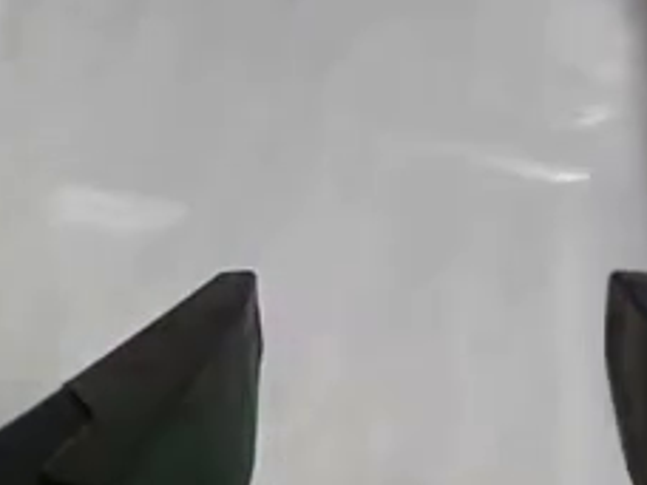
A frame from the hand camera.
Prompt: I'd like the distance from the camera to the spot at (424, 29). Measure in cm. Tell me briefly.
Response: Around 26.3 cm.

Prompt: The spot at (126, 412) further away than the spot at (410, 199)?
Response: no

Prompt: Need depth of the spot at (526, 460) from the camera. Measure in cm. Tell me briefly.
Response: About 24.9 cm.

Prompt: Could you check if the spot at (625, 477) is closer to the camera than 50 cm?
Response: yes

Prompt: Please tell me the depth of the spot at (432, 228) as seen from the camera. Measure in cm. Tell me briefly.
Response: Approximately 24.7 cm.

Prompt: How far away does the spot at (498, 279) sit from the point where this was shot (cm)? Tell me briefly.
Response: About 25.8 cm from the camera.

